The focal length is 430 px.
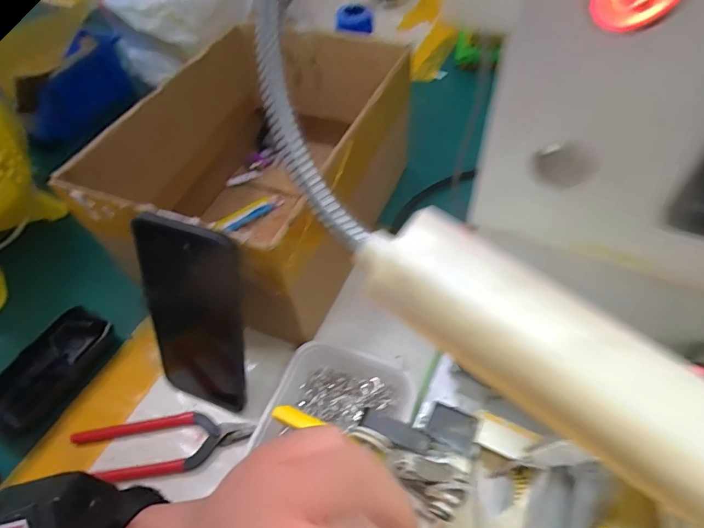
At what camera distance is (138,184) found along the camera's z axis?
0.425 metres

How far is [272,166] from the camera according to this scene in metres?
0.528

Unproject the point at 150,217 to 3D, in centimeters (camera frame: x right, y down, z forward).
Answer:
(-12.8, -3.0, 27.4)

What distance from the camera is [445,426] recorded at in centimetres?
21.8

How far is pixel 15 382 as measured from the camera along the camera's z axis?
362 millimetres

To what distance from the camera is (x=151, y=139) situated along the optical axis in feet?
1.319

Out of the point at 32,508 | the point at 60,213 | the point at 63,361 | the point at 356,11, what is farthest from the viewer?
the point at 60,213

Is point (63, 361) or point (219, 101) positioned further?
point (219, 101)

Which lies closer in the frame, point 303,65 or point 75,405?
point 75,405

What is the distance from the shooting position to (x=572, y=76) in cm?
13.2

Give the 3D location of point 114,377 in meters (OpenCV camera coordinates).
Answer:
(-0.210, 0.100, 0.380)

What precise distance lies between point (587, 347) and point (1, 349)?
535 mm

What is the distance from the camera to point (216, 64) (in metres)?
0.435

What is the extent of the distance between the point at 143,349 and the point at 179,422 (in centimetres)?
8.8

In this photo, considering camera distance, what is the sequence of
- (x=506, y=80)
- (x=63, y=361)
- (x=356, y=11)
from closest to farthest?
1. (x=506, y=80)
2. (x=63, y=361)
3. (x=356, y=11)

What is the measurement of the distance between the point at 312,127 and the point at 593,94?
41.8 cm

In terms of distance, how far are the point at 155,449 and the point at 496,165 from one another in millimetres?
328

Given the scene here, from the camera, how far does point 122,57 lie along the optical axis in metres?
0.627

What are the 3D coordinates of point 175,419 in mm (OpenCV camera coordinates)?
(-144, 127, 350)

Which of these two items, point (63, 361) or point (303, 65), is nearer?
point (63, 361)

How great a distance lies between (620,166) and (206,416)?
33.4 cm

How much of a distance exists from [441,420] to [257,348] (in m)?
0.208

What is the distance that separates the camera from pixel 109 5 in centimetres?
59.1
